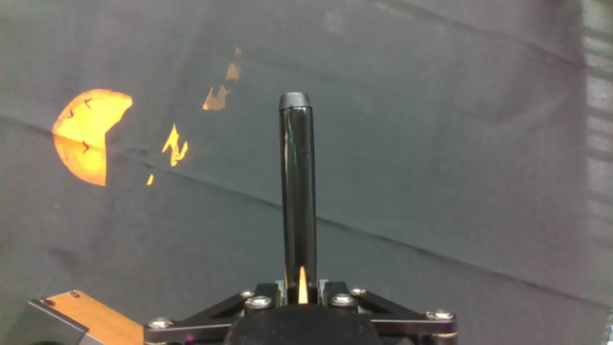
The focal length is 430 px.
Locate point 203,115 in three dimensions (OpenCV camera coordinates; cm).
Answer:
(-8.9, -4.5, 36.4)

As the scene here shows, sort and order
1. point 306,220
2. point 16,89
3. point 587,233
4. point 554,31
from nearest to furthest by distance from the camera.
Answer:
point 306,220
point 16,89
point 587,233
point 554,31

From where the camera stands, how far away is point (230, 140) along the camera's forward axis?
0.364m

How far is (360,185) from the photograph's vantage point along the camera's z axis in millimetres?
373

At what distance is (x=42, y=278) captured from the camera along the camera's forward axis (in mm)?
329

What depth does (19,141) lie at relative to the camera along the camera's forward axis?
34.1 cm

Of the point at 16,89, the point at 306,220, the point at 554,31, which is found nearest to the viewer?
the point at 306,220

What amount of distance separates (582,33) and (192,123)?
383 mm

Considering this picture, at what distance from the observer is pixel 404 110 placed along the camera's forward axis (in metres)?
0.388

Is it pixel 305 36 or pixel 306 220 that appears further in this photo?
pixel 305 36

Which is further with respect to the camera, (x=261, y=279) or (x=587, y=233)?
(x=587, y=233)

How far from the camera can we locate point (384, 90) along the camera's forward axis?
0.389 meters

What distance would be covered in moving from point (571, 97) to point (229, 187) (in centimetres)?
33.0

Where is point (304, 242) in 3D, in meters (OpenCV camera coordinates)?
(-0.002, 0.025, 0.148)

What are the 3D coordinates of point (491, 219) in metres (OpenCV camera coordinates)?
(0.161, 0.045, 0.383)

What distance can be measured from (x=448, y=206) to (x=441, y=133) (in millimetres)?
65

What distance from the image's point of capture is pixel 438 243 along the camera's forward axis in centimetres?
37.3

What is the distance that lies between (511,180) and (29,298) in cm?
40.7

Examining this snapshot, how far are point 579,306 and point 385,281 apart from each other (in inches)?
6.98

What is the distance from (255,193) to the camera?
0.360 metres

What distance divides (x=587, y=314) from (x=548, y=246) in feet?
0.223

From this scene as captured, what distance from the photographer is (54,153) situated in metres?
0.343

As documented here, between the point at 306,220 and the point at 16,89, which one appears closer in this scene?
the point at 306,220
